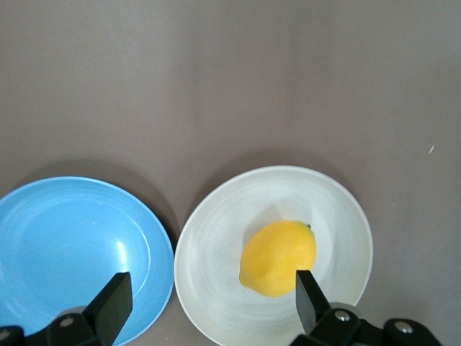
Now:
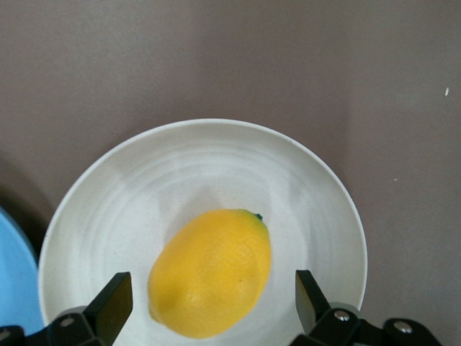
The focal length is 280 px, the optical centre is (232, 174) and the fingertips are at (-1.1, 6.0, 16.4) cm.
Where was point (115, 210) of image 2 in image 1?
[215, 216]
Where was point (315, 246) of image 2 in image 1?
[338, 245]
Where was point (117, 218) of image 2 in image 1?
[215, 222]
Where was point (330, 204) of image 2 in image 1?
[350, 219]
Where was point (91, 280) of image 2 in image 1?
[196, 260]
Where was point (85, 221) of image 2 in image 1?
[197, 223]
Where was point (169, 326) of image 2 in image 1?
[254, 289]
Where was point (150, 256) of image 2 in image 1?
[233, 246]
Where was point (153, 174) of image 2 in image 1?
[240, 195]
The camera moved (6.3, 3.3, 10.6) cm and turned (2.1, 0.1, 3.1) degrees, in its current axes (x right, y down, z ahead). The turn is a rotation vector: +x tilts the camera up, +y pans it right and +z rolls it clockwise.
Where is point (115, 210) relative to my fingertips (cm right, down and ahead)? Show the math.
Same point in image 1: (215, 216)
Lens distortion: small
Corrected for the turn = (215, 216) rotated by (-2.1, -0.1, -3.1) degrees = (217, 227)
Parallax in x = 217 − 115 = 102 px
Pixels from centre = 217 − 232 = -15 px
Depth = (focal length × move right − pixels from centre × move ahead) ÷ parallax = (280 × 6.3 − (-15) × 10.6) ÷ 102 = (1764 − (-159)) ÷ 102 = 1923 ÷ 102 = 18.9 cm
Right of the camera = (x − centre x) × depth ÷ focal length = (115 − 232) × 18.9 ÷ 280 = -7.9 cm
Down from the camera = (y − centre y) × depth ÷ focal length = (210 − 174) × 18.9 ÷ 280 = 2.4 cm
From the fingertips = (right, down, depth) − fingertips = (-7.9, 2.4, 18.9) − (-1.1, 6.0, 16.4) = (-6.8, -3.6, 2.5) cm
Would the fingertips close on that exact spot? no
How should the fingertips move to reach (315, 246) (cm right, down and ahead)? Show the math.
Same point in image 1: (338, 245)
Lens distortion: small, but the parallax is too slight for a reliable depth
Depth by eye ≈ 21.3 cm
Right of the camera = (x − centre x) × depth ÷ focal length = (315 − 232) × 21.3 ÷ 280 = 6.3 cm
Down from the camera = (y − centre y) × depth ÷ focal length = (246 − 174) × 21.3 ÷ 280 = 5.5 cm
From the fingertips = (right, down, depth) − fingertips = (6.3, 5.5, 21.3) − (-1.1, 6.0, 16.4) = (7.4, -0.5, 4.9) cm
Would the fingertips close on that exact spot? no
